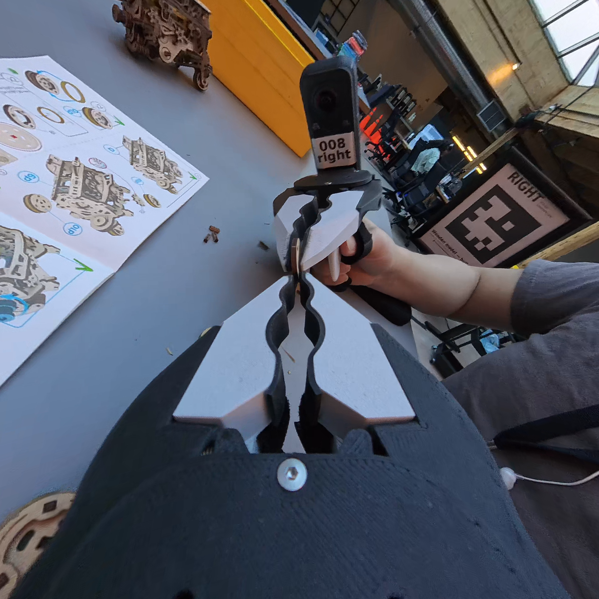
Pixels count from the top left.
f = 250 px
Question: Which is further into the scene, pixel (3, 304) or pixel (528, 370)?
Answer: The farther one is pixel (528, 370).

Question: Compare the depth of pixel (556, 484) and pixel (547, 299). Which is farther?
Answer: Pixel (547, 299) is farther.

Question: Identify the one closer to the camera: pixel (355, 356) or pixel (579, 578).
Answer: Pixel (355, 356), it seems.

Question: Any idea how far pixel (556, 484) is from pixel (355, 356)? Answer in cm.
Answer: They're about 26 centimetres apart.

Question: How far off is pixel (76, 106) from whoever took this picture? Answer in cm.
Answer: 19 centimetres, roughly.

